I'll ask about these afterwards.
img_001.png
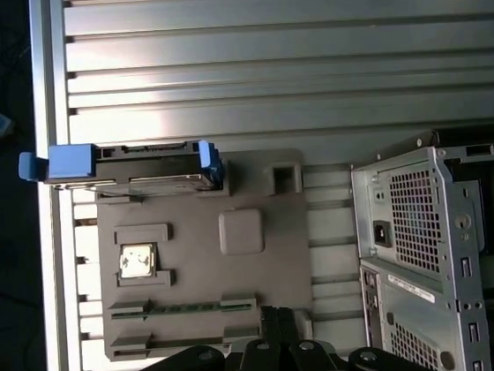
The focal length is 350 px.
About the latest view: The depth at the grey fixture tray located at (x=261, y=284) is 14.3 in.
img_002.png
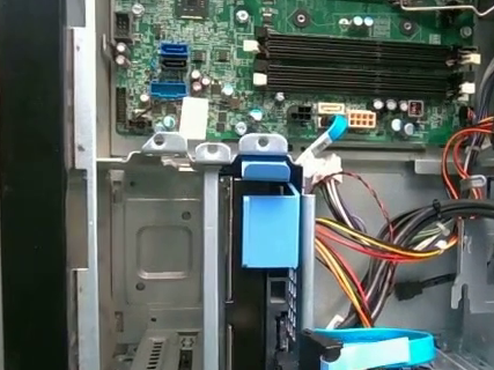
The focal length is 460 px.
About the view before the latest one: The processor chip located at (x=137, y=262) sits 13.9 in from the camera.
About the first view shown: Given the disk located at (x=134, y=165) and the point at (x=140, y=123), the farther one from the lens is the point at (x=140, y=123).
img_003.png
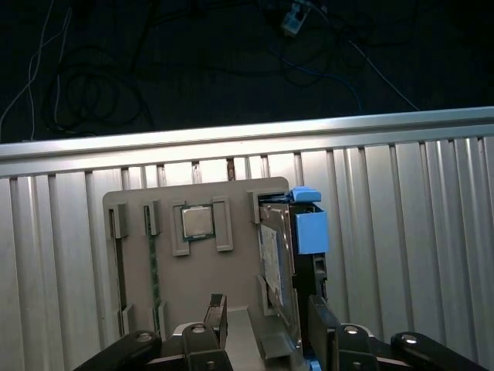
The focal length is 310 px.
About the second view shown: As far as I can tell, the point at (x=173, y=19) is 11.8 in from the camera.
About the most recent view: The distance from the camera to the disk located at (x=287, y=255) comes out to 8.2 in.
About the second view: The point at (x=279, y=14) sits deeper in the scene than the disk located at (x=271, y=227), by 5.6 in.
